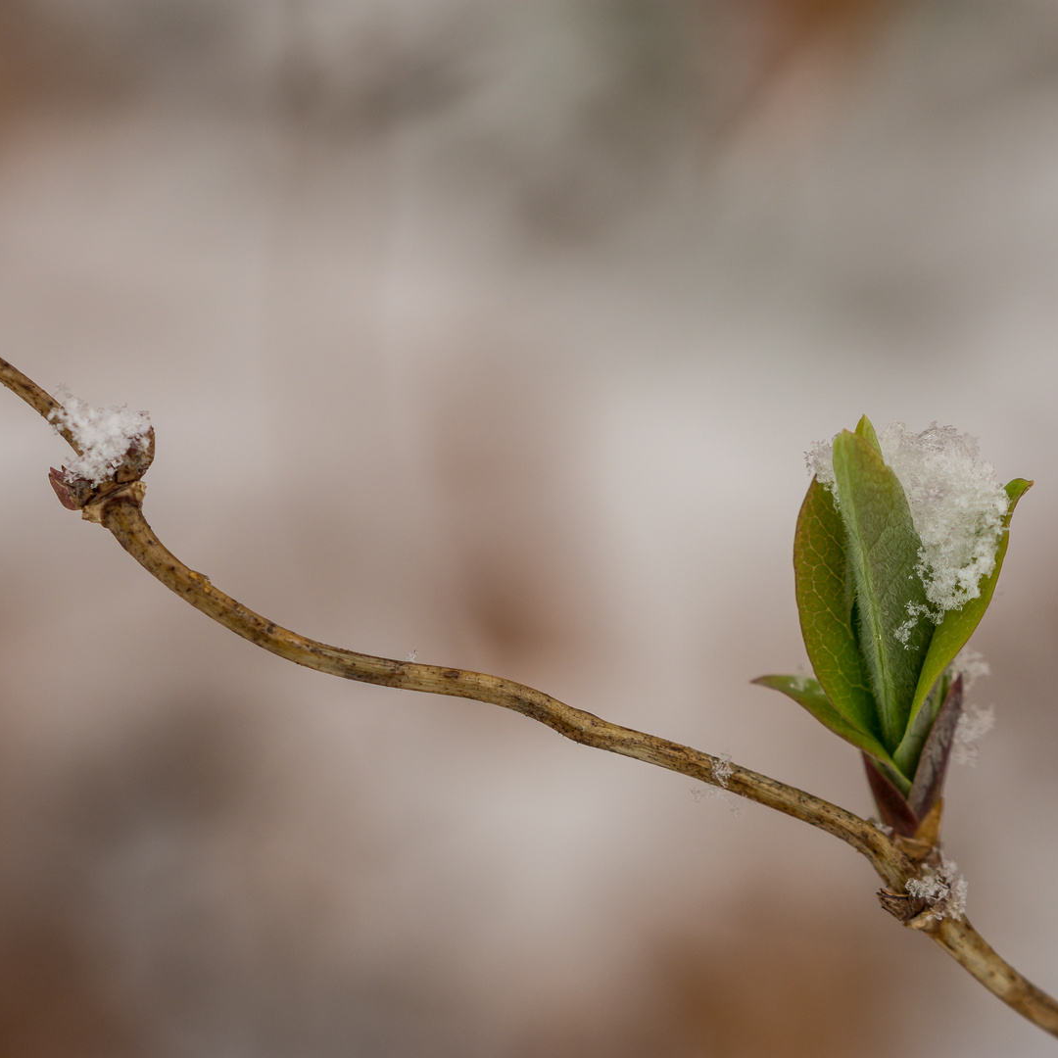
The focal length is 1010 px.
- Estimate the distance between the camera and the snow clump @ [947, 508]. Give it in inches.
- Estimated at 1.7in.
- Give me the depth of the green leaf @ [881, 577]. Give it in inches.
- That's 1.7in.
- What is the distance between the camera and the surface at [894, 578], in inches?
- 1.7in from the camera.
- What depth would a depth sensor at the camera report for the surface at [976, 565], in inches?
- Roughly 1.6in from the viewpoint.
